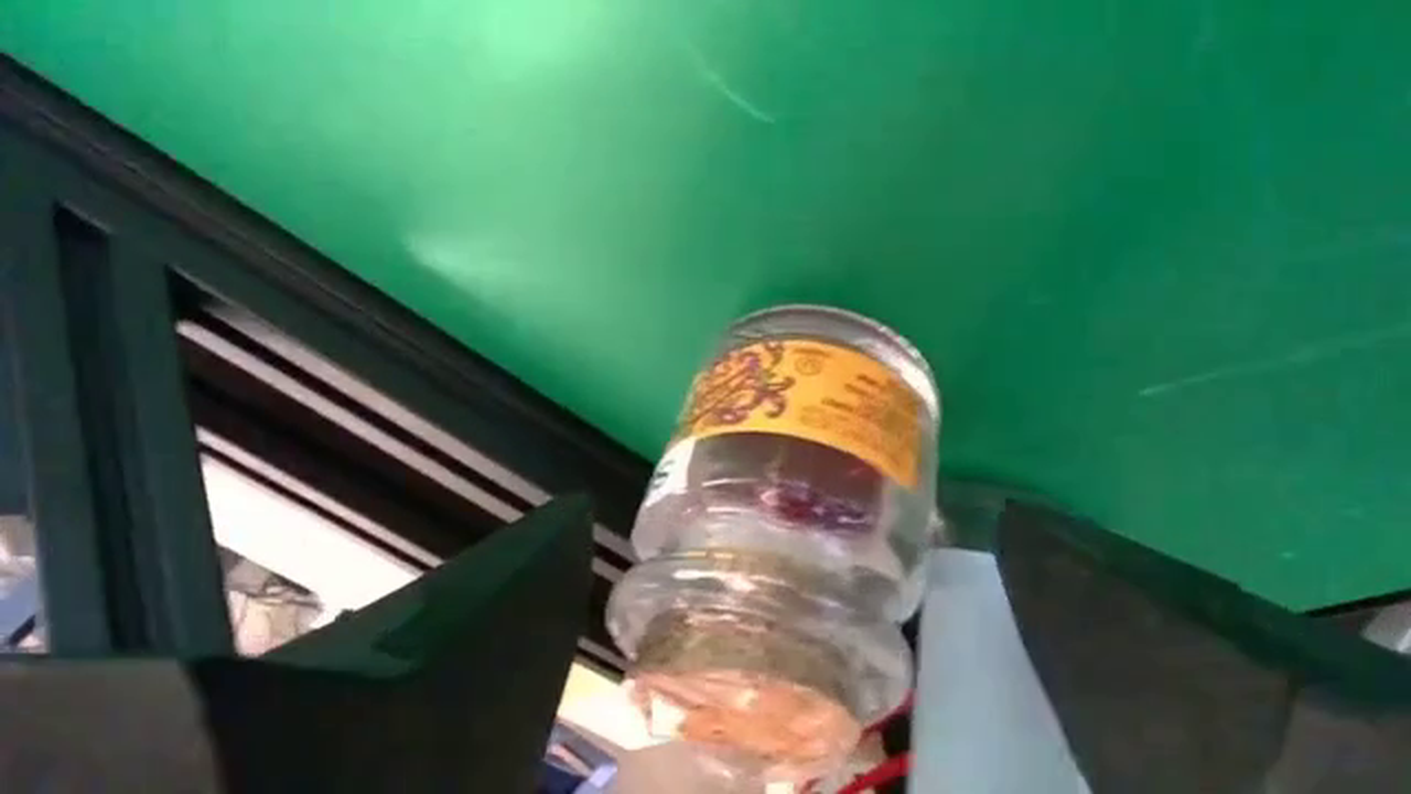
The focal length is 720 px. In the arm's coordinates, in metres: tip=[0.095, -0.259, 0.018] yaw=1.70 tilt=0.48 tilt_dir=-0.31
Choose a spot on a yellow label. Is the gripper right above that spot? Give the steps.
Yellow label: pixel (805, 389)
Going straight down, the gripper lands at: (778, 528)
Offset right in the image: about 0.001 m
Offset up in the image: about 0.025 m
Image right, in the arm's axes = (cos(yaw), sin(yaw)) = (cos(1.70), sin(1.70)) = (-0.129, 0.992)
Image up, in the arm's axes = (-sin(yaw), cos(yaw)) = (-0.992, -0.129)
Move = offset right * image right + offset up * image up = 0.001 * (-0.129, 0.992) + 0.025 * (-0.992, -0.129) = (-0.025, -0.002) m
New position = tip + move = (0.095, -0.259) + (-0.025, -0.002) = (0.070, -0.261) m
Distance to move = sqrt((-0.025)^2 + (-0.002)^2) = 0.025 m
Lined up (within 0.02 m)? 0.025 >= 0.02, so no
